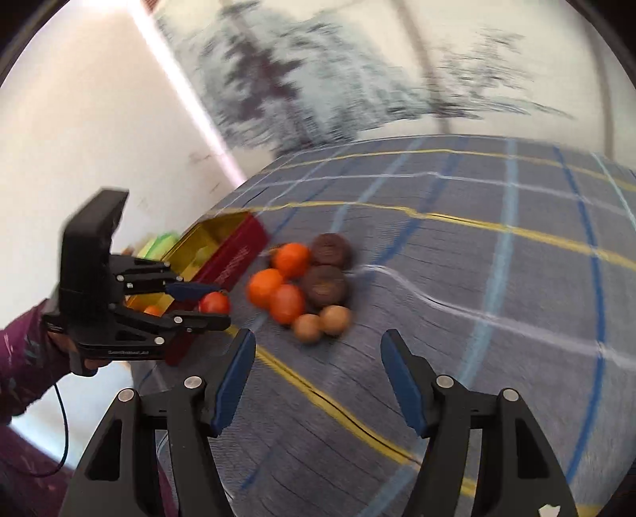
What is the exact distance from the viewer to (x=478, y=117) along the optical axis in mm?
427

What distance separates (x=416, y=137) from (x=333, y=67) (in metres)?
0.347

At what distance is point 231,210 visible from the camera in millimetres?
559

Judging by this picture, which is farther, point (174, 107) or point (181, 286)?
point (174, 107)

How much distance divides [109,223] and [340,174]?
0.401m

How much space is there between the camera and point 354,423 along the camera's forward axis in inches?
5.19

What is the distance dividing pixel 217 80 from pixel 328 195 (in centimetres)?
86.9

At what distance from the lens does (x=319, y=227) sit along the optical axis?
0.322 m

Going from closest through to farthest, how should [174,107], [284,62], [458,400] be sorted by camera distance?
[458,400], [284,62], [174,107]

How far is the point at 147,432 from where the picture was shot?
0.168 ft

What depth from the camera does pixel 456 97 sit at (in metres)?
0.430

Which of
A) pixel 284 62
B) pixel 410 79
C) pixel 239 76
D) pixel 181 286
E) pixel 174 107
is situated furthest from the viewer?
pixel 174 107

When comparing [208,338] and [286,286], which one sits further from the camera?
[208,338]

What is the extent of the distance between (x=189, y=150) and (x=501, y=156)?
1264mm

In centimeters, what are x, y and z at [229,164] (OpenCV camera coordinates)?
(-46.2, -55.6, 115.0)

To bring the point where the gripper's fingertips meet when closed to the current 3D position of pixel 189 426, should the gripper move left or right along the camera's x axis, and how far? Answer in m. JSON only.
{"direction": "left", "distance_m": 0.037}

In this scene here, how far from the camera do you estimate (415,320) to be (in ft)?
0.537

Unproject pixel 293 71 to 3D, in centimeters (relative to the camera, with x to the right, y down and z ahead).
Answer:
(-7.3, -64.1, 59.9)

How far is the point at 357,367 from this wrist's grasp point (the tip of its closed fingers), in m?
0.049

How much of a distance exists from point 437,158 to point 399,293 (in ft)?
1.031

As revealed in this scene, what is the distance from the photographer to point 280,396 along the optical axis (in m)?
0.166

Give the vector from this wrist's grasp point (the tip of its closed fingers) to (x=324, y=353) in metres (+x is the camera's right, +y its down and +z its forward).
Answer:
(0.005, 0.028, 0.052)

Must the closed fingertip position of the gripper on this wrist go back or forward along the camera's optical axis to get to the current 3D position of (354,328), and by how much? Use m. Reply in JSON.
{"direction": "forward", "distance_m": 0.041}

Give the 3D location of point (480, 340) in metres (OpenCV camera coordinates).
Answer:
(0.112, 0.048, 0.135)

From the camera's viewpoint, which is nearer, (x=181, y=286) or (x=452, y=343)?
(x=452, y=343)

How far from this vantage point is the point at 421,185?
12.01 inches

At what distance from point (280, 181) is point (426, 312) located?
50.4cm
